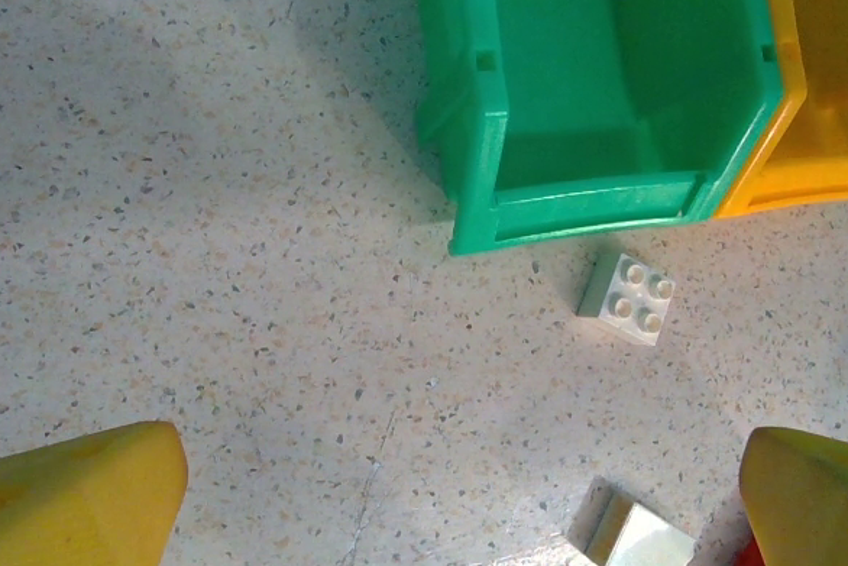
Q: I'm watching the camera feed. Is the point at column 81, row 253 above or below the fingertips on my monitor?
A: The point at column 81, row 253 appears above the fingertips in the image.
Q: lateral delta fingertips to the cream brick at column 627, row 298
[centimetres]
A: To line the gripper up with the cream brick at column 627, row 298, it needs to move 7.2 cm right.
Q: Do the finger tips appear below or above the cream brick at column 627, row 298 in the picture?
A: In the picture, the finger tips are below the cream brick at column 627, row 298.
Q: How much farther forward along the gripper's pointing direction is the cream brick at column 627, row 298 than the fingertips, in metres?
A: The forward distance from the fingertips along the gripper's axis to the cream brick at column 627, row 298 is 0.141 m.
